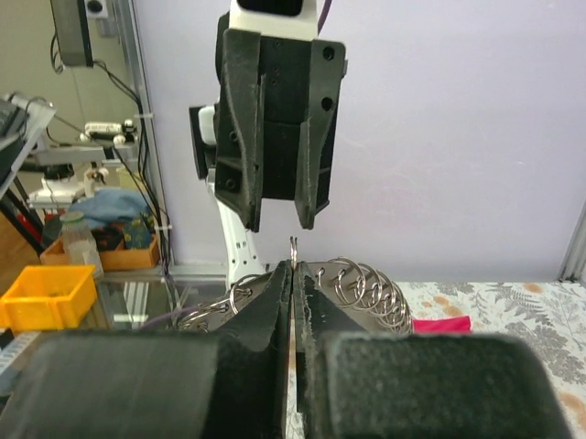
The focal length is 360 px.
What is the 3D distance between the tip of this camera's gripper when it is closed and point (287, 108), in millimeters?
119

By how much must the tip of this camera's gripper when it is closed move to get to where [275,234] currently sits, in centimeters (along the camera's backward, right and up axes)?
(-74.3, -5.2, -0.9)

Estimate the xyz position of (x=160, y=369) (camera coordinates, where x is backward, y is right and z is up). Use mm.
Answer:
(-32, -12, -13)

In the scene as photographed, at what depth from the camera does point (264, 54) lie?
0.709 feet

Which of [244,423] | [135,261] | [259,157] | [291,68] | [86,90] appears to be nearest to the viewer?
[244,423]

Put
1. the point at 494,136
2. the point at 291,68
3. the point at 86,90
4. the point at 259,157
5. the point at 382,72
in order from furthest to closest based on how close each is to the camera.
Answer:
the point at 86,90, the point at 494,136, the point at 382,72, the point at 291,68, the point at 259,157

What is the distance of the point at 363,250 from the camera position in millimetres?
902

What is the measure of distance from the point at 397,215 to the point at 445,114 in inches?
9.72

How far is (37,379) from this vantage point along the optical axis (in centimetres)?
3.2

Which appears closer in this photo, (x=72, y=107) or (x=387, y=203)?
(x=387, y=203)

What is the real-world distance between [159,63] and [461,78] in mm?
616

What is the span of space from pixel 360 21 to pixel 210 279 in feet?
2.14

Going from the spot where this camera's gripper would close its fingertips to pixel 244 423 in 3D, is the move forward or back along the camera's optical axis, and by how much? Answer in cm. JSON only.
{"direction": "back", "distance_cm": 10.7}

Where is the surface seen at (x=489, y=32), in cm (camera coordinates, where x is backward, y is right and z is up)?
(-69.4, 37.8, 37.5)

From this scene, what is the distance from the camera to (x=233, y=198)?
21.8 centimetres

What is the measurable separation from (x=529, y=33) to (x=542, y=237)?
47.3cm

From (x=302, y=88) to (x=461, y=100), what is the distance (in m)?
0.65

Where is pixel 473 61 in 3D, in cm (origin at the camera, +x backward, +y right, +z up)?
(-71.7, 35.9, 32.8)

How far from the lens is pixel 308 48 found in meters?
0.22

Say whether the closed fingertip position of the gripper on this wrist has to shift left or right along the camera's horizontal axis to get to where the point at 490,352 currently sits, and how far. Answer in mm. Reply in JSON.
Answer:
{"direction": "right", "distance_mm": 19}

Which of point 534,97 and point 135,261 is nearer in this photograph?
point 534,97

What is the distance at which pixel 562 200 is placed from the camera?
83.8 cm

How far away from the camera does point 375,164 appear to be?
0.81 metres

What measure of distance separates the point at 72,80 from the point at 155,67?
6.135ft

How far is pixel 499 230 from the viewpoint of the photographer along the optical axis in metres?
0.87

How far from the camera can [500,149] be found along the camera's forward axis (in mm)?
791

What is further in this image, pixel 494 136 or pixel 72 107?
pixel 72 107
